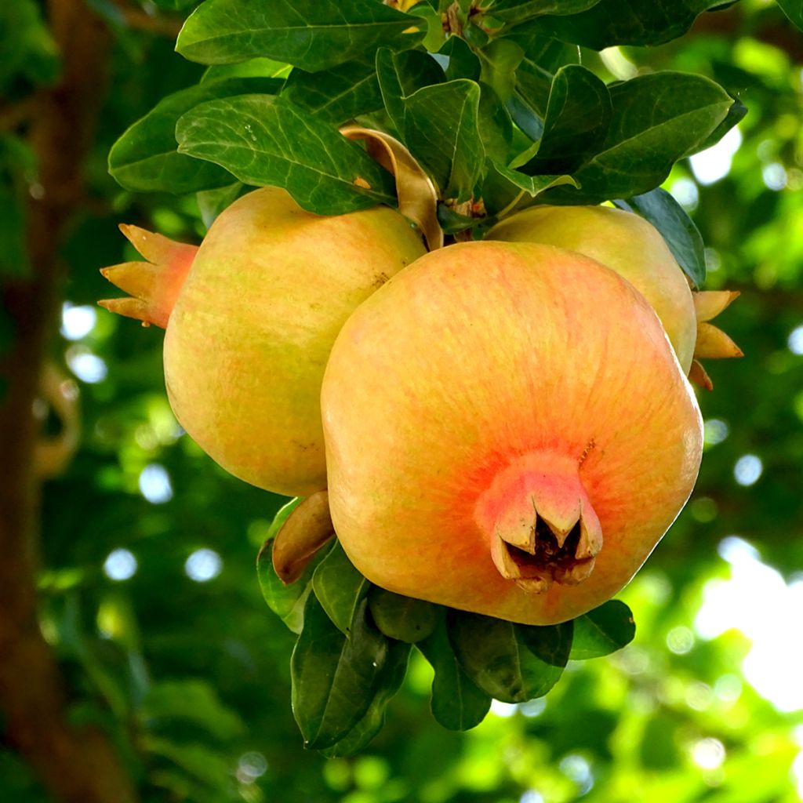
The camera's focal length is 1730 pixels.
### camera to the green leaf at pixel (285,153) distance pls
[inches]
17.1 inches

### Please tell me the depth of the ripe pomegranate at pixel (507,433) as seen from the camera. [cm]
38.0 centimeters

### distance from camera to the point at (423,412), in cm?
37.9 centimeters

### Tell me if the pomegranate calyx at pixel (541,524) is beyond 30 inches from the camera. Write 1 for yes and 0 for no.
0

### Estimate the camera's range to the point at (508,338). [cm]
38.1 centimeters

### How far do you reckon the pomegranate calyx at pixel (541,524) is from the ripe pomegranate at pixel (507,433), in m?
0.022 meters

